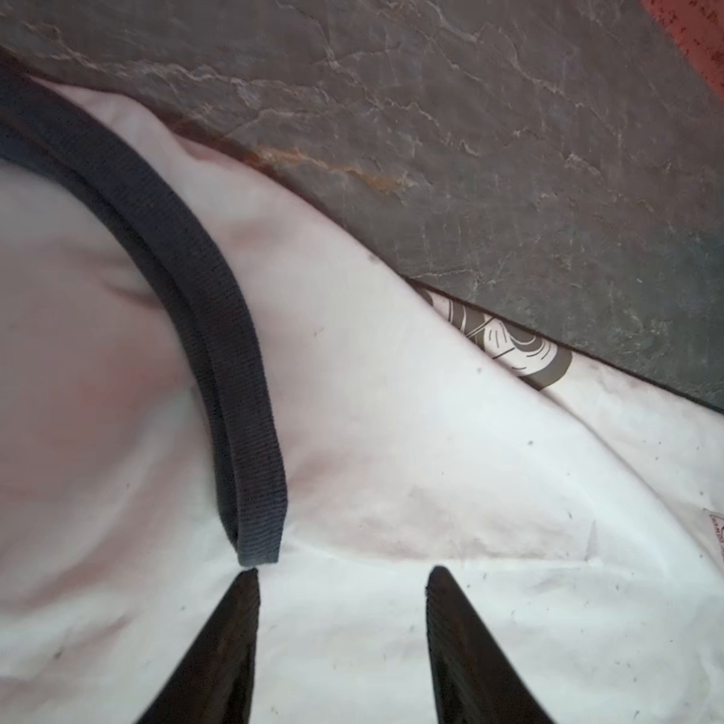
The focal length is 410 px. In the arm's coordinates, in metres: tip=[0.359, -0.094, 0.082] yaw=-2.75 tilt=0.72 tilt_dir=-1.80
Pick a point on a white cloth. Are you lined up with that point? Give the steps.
White cloth: pixel (3, 566)
Going straight down, the gripper lands at: (264, 527)
Error right in the picture ≈ -0.076 m
Error up in the picture ≈ -0.003 m
Picture right, in the arm's axes = (cos(yaw), sin(yaw)) = (cos(-2.75), sin(-2.75)) = (-0.924, -0.382)
Picture up, in the arm's axes = (-sin(yaw), cos(yaw)) = (0.382, -0.924)
Move = error right × picture right + error up × picture up = -0.076 × (-0.924, -0.382) + (-0.003) × (0.382, -0.924) = (0.069, 0.032) m
New position = tip + move = (0.359, -0.094) + (0.069, 0.032) = (0.428, -0.062) m
Length of the move = √(0.069² + 0.032²) = 0.076 m
Lined up (within 0.02 m)? 0.076 ≥ 0.02, so no
